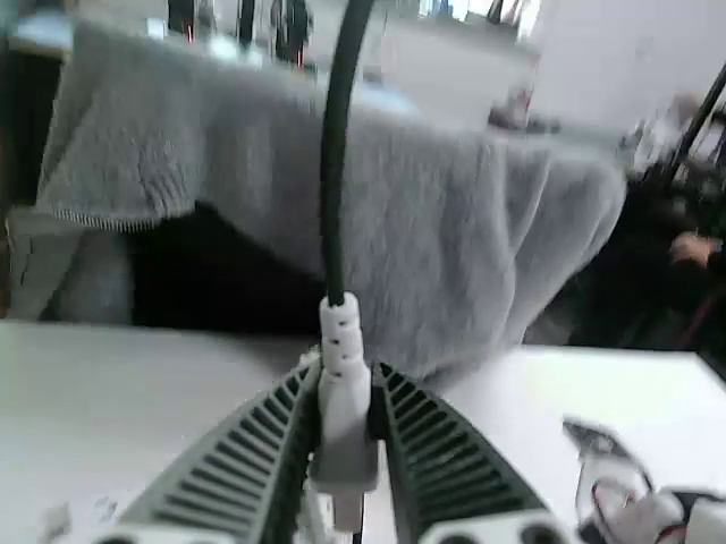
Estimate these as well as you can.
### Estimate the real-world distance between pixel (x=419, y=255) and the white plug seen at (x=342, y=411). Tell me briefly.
It's about 306 mm.

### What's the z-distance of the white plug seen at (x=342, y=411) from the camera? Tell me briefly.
Estimated at 115 mm.

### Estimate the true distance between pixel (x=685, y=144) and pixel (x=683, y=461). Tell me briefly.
Best guess: 1865 mm.

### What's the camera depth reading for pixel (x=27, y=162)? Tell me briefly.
About 1352 mm from the camera.

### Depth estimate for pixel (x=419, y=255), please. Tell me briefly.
I'd say 413 mm.

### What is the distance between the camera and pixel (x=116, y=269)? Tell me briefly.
The camera is 506 mm from pixel (x=116, y=269).

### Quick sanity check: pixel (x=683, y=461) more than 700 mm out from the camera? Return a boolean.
False

